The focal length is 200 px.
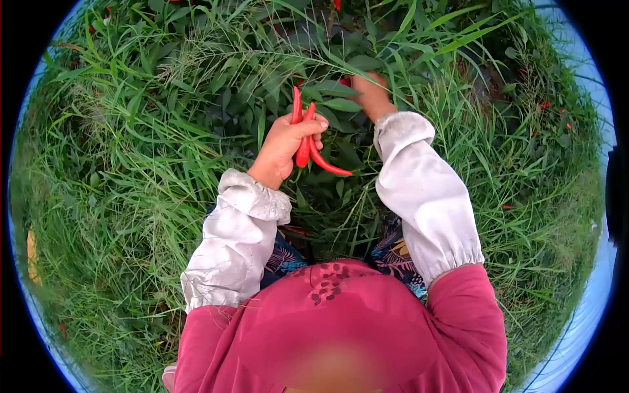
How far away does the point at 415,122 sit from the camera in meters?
0.289

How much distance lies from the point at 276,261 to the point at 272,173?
0.619ft

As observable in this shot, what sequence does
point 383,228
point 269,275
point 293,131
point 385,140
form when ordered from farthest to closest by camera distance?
1. point 383,228
2. point 269,275
3. point 385,140
4. point 293,131

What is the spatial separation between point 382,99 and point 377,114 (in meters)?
0.035

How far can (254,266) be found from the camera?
11.54 inches

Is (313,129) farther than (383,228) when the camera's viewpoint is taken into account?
No

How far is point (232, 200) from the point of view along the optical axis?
270mm

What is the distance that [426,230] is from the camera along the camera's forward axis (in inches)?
8.56

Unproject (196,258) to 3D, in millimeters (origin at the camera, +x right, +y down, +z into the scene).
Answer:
(-190, 97, 271)

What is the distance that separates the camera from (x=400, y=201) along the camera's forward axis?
0.925ft

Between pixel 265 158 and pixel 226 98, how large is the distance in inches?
10.76

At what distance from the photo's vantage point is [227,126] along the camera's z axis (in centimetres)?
60.2

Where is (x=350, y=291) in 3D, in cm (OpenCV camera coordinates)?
(4.9, 13.2, 25.8)

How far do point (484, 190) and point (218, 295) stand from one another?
0.882 meters

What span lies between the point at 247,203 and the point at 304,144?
0.428 ft

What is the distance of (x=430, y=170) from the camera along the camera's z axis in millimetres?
260

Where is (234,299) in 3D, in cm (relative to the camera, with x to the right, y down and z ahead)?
(-12.4, 15.4, 25.9)

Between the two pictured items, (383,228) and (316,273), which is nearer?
(316,273)

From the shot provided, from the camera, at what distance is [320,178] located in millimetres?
521

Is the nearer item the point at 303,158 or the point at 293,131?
the point at 293,131

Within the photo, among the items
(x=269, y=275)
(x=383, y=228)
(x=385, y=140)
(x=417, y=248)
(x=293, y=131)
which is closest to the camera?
(x=417, y=248)

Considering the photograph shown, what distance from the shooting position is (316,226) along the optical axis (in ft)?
2.092

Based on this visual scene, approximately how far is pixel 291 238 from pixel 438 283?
0.421 meters
